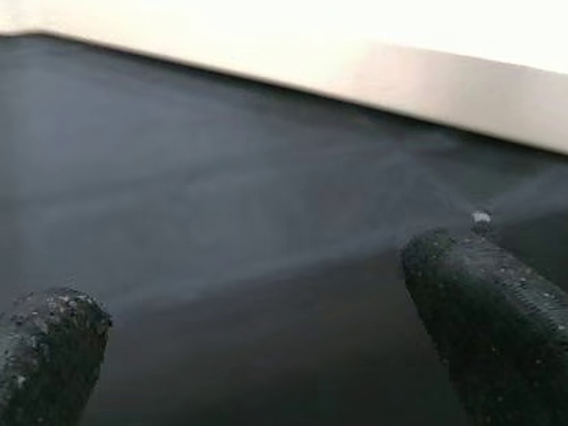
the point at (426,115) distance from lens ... 26.9cm.
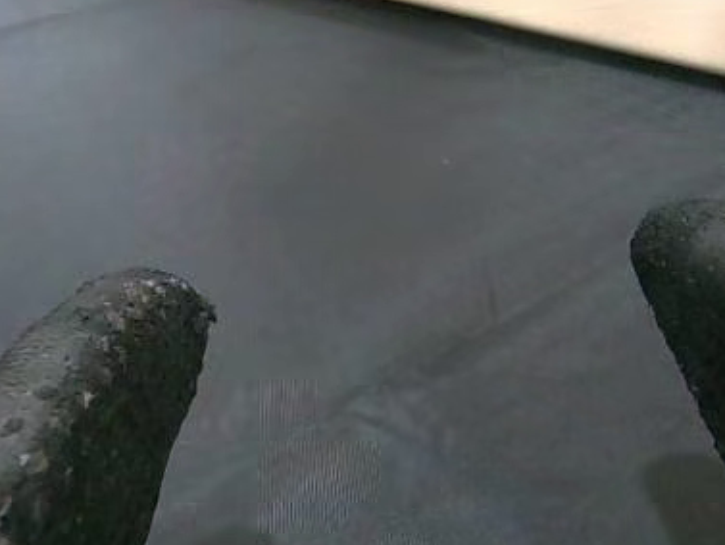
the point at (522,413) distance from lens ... 15.9cm.
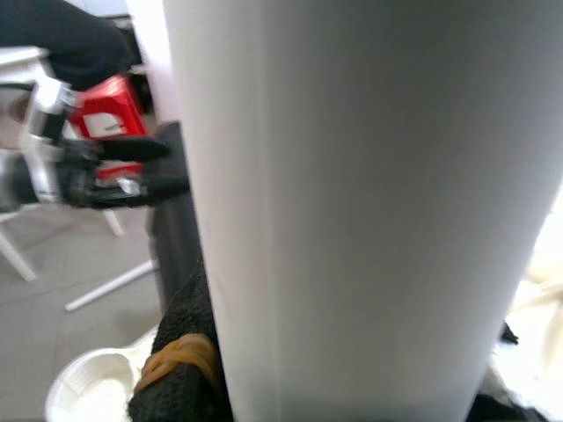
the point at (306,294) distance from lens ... 5.2cm.
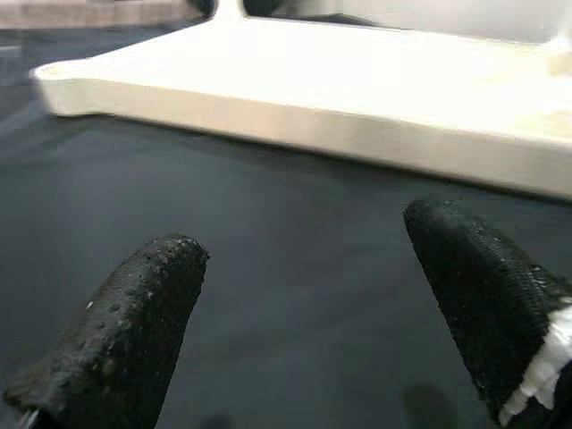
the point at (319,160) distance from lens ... 26.3cm.
